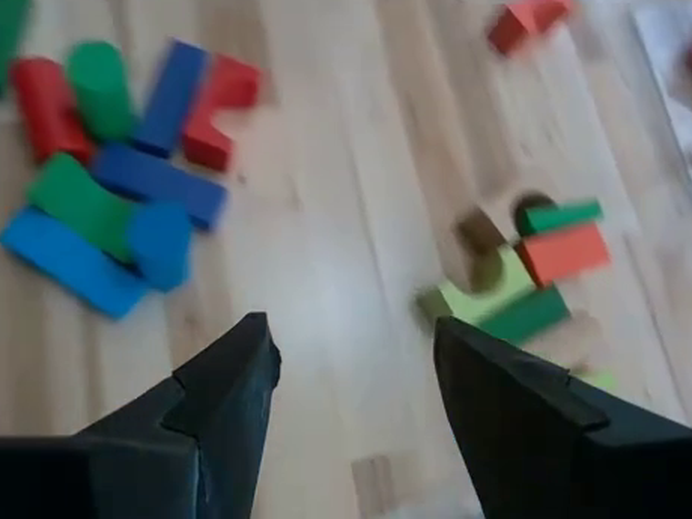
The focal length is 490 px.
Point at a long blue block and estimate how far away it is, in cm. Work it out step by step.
Pixel: (39, 238)
Edge pixels: (12, 221), (134, 303)
Apparent span = sqrt((134 - 12)**2 + (303 - 221)**2) = 147 px
Real span ~ 7.6 cm
Distance from the camera = focal length * real span / apparent span = 490 * 7.6 / 147 = 25.3 cm
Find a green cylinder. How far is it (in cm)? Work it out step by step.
Pixel: (97, 66)
Edge pixels: (88, 42), (115, 139)
Apparent span = sqrt((115 - 88)**2 + (139 - 42)**2) = 101 px
Real span ~ 5.4 cm
Distance from the camera = focal length * real span / apparent span = 490 * 5.4 / 101 = 26.2 cm
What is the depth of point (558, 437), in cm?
6.3
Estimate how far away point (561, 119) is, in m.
0.39
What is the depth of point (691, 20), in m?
0.46
